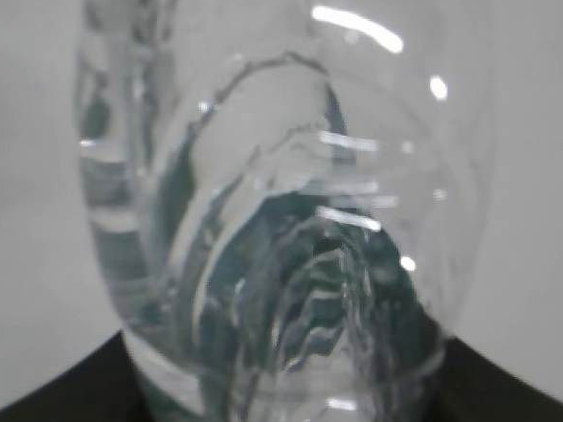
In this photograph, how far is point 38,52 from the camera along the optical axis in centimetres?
24.9

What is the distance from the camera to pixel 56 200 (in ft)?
0.850

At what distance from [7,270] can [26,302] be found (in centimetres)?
2.1

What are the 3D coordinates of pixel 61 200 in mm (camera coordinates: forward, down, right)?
(262, -6, -121)

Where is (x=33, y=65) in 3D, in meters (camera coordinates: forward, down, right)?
(0.246, -0.077, -0.130)

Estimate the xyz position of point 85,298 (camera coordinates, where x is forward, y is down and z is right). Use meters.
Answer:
(0.278, 0.050, -0.114)

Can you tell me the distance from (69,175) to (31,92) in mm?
48

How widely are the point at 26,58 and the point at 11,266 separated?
10.6 cm

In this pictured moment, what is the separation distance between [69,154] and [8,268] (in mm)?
68

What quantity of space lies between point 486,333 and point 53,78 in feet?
1.021

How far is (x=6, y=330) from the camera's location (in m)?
0.233

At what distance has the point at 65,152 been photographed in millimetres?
265

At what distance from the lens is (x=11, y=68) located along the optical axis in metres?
0.235

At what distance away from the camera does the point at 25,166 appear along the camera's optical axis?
242mm

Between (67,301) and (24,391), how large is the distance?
0.157 feet

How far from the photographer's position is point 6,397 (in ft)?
0.763

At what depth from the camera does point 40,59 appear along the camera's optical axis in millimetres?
250

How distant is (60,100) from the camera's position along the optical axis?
26.2cm
